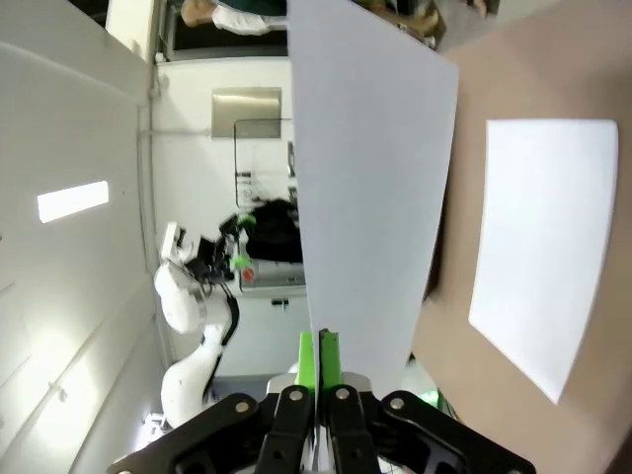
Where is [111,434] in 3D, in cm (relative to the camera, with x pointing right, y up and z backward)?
(-185.4, -166.1, -247.3)

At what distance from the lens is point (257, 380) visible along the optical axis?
469.9 cm

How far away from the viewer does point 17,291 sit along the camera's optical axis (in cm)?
156.7

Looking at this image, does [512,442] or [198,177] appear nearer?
[512,442]

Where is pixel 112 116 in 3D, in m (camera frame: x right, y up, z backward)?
(-2.036, 1.291, -2.918)

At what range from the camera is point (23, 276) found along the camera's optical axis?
1.640 metres

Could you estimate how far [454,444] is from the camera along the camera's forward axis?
7.8 centimetres

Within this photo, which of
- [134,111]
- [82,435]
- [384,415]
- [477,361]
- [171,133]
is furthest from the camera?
[171,133]

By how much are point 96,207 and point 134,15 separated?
2.509m

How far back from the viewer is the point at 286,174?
425.1cm

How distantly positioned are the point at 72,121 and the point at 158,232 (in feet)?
7.229

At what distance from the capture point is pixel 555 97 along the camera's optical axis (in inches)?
11.46

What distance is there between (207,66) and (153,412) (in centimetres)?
423.8

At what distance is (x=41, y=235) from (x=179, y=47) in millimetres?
3045

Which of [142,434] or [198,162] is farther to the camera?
[198,162]

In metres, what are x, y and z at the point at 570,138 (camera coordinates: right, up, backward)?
(0.250, 0.108, -0.281)

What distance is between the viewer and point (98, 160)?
107.16 inches

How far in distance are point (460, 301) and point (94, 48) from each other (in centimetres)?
327.1

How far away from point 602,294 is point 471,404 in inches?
12.02

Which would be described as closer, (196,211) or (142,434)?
(142,434)

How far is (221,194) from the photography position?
422.1 cm

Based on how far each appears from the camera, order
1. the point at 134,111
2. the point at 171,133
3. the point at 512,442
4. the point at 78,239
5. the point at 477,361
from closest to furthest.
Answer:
1. the point at 512,442
2. the point at 477,361
3. the point at 78,239
4. the point at 134,111
5. the point at 171,133

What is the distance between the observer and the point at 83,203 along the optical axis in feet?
8.163
